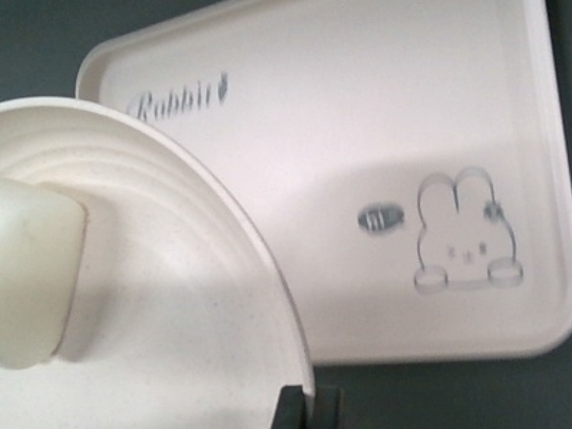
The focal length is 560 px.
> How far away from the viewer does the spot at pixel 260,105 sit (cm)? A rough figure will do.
Around 34 cm.
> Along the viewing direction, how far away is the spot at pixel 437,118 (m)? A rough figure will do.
Looks like 0.29 m.
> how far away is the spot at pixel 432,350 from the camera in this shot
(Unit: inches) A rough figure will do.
Around 12 in.
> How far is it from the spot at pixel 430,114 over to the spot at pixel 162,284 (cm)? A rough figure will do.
~18 cm
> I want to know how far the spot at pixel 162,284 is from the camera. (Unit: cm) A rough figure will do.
I'd say 18 cm.
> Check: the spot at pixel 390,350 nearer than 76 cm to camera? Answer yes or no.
yes
